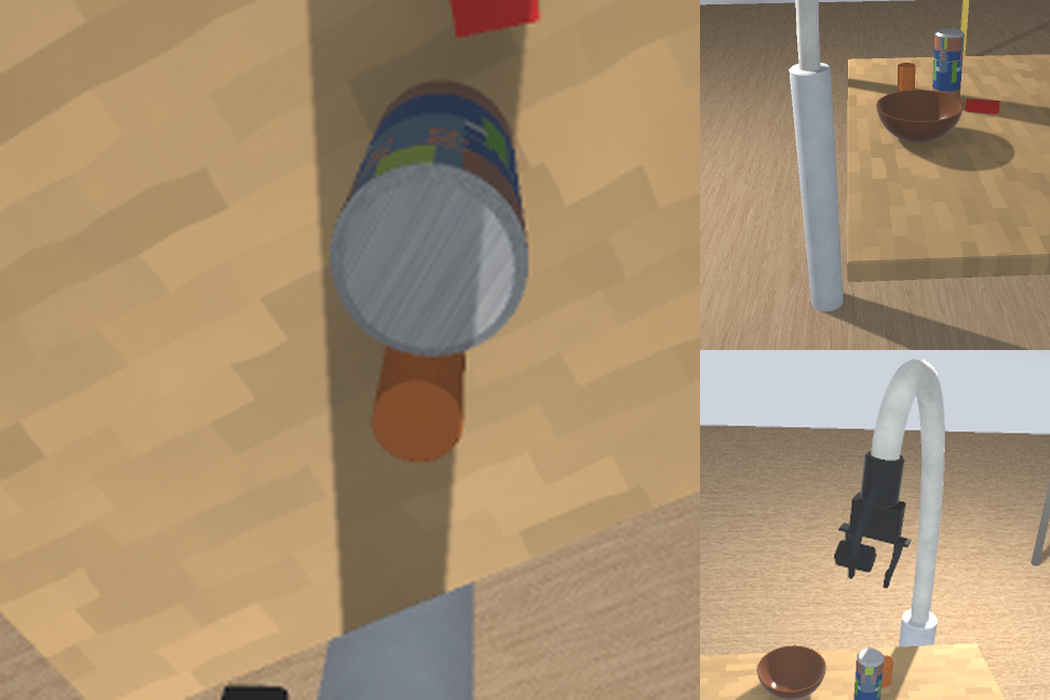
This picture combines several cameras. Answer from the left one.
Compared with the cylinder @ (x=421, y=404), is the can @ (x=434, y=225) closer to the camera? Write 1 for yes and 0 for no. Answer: 1
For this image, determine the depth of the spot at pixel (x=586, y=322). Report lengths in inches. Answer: 15.9in.
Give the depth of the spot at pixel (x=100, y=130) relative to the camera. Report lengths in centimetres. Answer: 40.0cm.
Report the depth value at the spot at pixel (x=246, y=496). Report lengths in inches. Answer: 18.1in.
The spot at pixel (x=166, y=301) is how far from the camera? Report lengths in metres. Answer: 0.425m.
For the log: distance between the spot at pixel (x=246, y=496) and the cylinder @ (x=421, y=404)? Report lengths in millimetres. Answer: 130mm.
